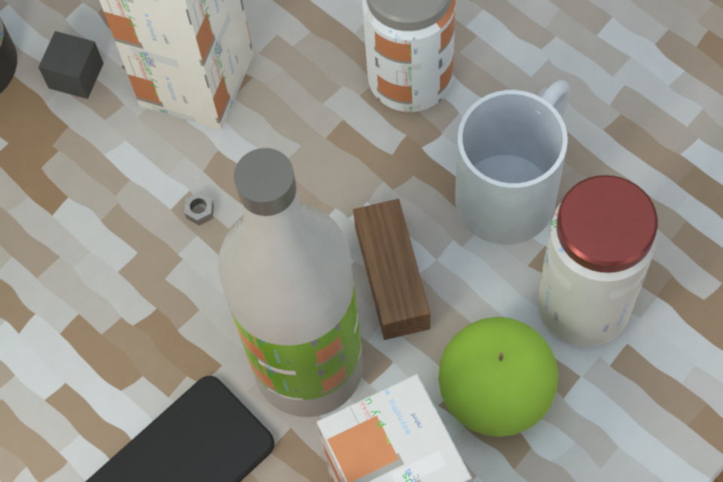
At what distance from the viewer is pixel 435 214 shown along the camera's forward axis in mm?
1043

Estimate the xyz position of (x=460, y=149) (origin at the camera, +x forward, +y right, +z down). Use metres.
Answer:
(0.957, 0.065, -0.060)

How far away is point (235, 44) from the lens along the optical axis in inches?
41.20

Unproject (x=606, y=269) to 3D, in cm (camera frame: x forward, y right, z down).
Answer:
(87.1, 14.6, 1.7)

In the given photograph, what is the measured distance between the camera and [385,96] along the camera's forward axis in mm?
1060

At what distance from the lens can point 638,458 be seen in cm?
96.8

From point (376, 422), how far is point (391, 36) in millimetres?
276

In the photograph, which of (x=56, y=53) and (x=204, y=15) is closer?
(x=204, y=15)

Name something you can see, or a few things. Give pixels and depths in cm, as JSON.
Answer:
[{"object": "mug", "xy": [511, 154], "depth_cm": 105.4}, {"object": "bottle", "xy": [291, 291], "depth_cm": 80.0}]

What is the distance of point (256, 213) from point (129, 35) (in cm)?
29.8

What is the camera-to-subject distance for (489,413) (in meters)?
0.92

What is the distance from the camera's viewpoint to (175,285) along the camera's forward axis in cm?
103.0

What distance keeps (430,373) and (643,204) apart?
20.5 centimetres

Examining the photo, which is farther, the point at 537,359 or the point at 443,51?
the point at 443,51

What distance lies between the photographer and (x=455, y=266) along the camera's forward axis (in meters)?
1.03

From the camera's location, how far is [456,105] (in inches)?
42.40

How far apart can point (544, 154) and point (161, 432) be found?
327mm
